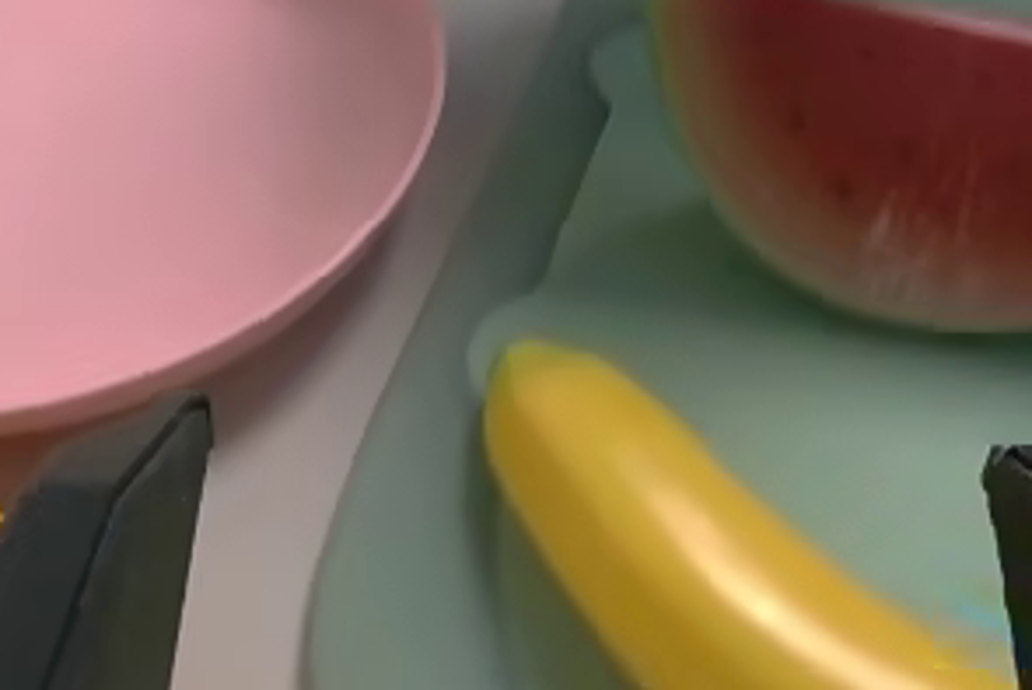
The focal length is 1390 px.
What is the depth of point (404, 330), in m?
0.297
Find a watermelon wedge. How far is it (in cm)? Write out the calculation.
Pixel: (949, 169)
Edges: (949, 327), (1008, 21)
Size in the image = √((1008 − 949)² + (327 − 21)²) = 312 px
True size ≈ 6.3 cm
Distance = focal length × true size / size in the image = 1390 × 6.3 / 312 = 28.1 cm
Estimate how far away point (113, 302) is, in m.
0.293
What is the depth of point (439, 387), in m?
0.285
